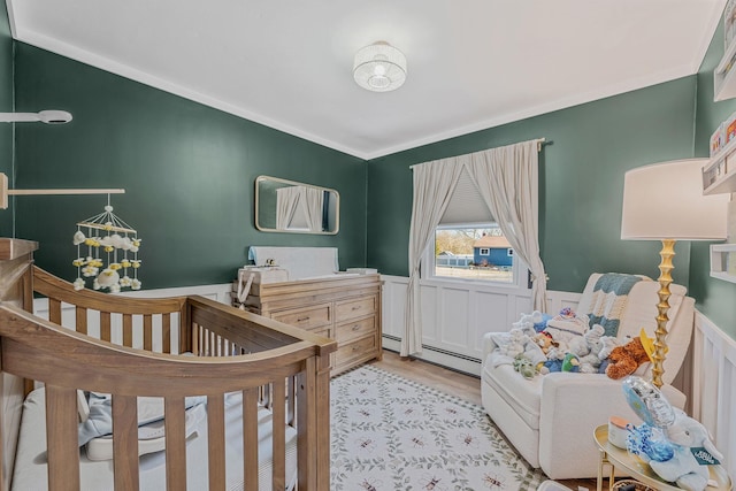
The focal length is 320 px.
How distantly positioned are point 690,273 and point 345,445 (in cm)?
244

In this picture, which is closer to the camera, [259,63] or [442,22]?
[442,22]

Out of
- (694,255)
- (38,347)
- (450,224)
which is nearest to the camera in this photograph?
(38,347)

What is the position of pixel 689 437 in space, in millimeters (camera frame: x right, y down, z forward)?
(1165, 696, 1147)

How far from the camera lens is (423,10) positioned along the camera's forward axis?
160 centimetres

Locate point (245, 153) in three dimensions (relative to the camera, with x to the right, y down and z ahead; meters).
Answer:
(-1.09, -0.82, 2.82)

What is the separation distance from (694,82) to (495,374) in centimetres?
230

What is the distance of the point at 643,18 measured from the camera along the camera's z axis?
1660mm

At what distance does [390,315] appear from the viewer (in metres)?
3.75

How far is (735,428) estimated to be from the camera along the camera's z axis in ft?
3.91

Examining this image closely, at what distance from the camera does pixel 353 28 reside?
5.65ft

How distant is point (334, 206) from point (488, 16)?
2313 millimetres

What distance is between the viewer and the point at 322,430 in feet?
3.32

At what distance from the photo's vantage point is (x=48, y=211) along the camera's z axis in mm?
1898

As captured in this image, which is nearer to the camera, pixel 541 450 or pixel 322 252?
pixel 541 450

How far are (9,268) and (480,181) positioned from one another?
9.92 feet

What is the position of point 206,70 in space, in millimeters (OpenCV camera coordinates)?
(-1104, -1194, 2162)

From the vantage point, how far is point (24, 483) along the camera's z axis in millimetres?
834

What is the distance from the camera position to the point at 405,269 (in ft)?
11.9

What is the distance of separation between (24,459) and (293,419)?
0.79 metres

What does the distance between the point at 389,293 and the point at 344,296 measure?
86cm

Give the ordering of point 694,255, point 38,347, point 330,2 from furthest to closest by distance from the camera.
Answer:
point 694,255, point 330,2, point 38,347

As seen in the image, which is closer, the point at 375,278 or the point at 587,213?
the point at 587,213
